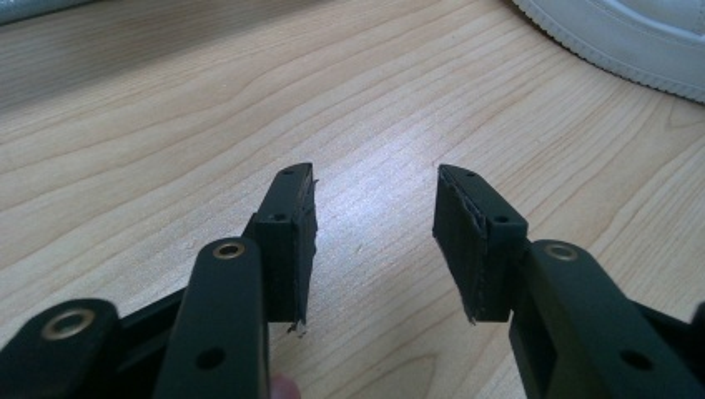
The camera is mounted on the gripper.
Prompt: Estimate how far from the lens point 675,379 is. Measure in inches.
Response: 1.8 in.

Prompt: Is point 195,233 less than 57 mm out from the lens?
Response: No.

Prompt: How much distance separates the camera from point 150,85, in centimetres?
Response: 14.3 cm.

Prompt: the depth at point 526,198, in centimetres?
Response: 15.0 cm.

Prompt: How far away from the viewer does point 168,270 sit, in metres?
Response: 0.113 m.

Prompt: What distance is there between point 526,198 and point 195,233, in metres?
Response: 0.129 m.

